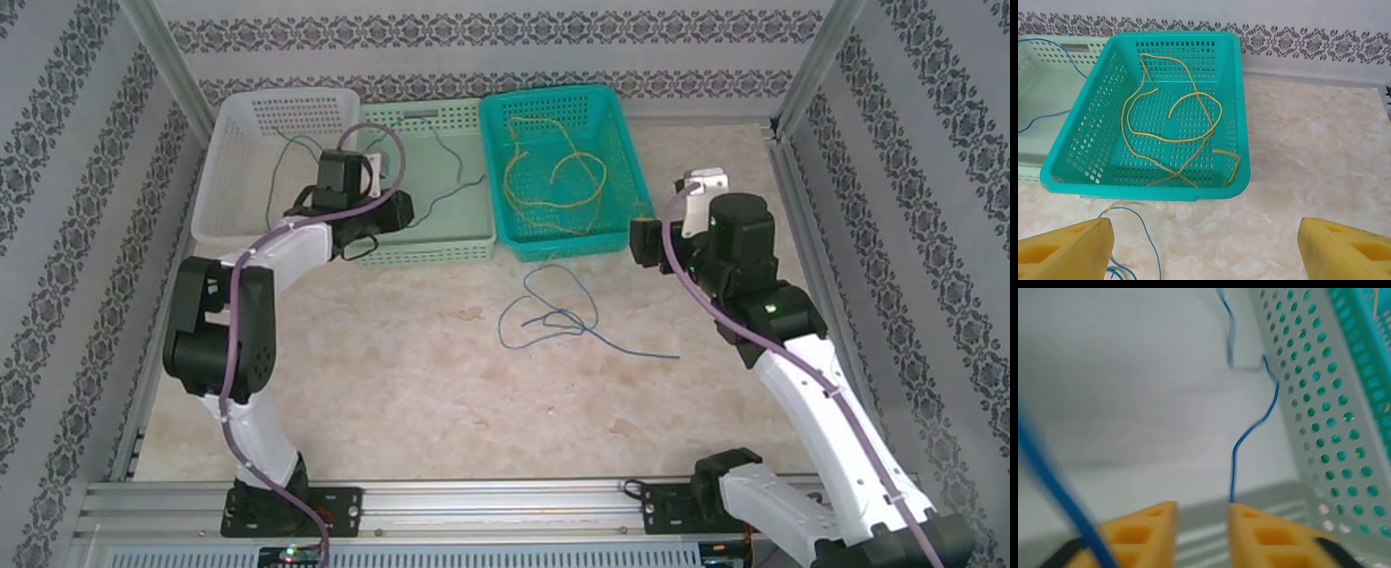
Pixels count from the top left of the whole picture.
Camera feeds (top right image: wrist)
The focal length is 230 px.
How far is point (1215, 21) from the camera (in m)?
0.484
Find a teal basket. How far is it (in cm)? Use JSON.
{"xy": [1242, 175], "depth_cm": 27.4}
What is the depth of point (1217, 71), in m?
0.502
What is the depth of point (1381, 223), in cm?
33.8
